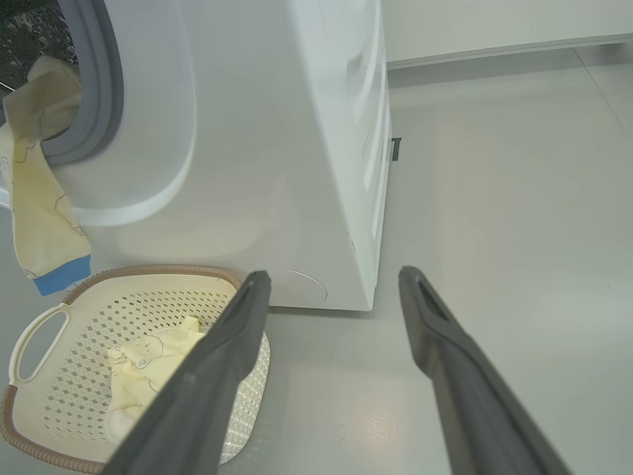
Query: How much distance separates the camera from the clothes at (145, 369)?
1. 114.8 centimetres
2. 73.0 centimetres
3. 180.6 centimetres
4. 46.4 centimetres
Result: 4
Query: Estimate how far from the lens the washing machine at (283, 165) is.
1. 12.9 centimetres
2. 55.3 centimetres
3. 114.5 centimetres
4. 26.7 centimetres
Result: 4
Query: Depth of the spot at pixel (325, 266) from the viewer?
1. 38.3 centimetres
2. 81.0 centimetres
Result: 1
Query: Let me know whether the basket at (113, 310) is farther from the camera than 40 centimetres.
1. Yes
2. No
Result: 1
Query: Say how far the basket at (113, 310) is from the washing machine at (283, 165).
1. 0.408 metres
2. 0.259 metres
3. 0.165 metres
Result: 1
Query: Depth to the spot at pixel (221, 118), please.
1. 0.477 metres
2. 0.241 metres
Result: 2
